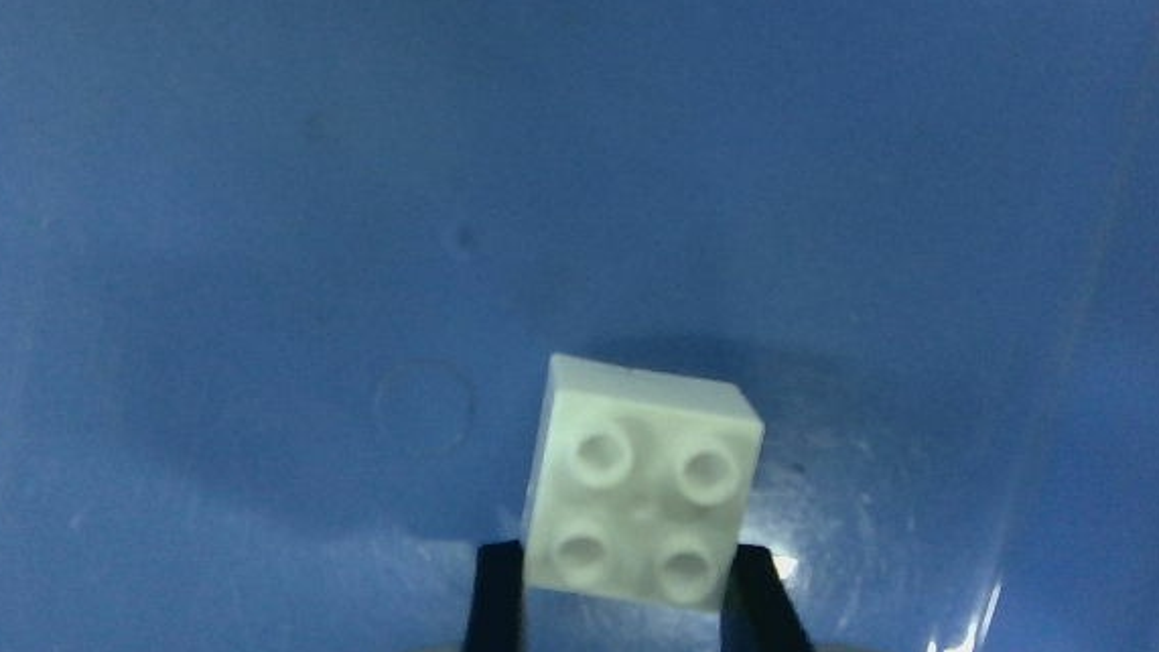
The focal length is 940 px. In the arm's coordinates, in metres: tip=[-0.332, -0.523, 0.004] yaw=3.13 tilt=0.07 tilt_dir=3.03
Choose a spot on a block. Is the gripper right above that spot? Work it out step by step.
Block: pixel (646, 455)
Where the gripper would land: (626, 575)
Offset right in the picture ≈ 0.000 m
Offset up in the picture ≈ 0.029 m
Picture right, in the arm's axes = (cos(yaw), sin(yaw)) = (cos(3.13), sin(3.13)) = (-1.000, 0.012)
Picture up, in the arm's axes = (-sin(yaw), cos(yaw)) = (-0.012, -1.000)
Move = offset right × picture right + offset up × picture up = 0.000 × (-1.000, 0.012) + 0.029 × (-0.012, -1.000) = (0.000, -0.029) m
Goal = tip + move = (-0.332, -0.523) + (0.000, -0.029) = (-0.332, -0.552) m
Distance to move = √(0.000² + (-0.029)²) = 0.029 m
Lined up (within 0.02 m)? 0.029 ≥ 0.02, so no
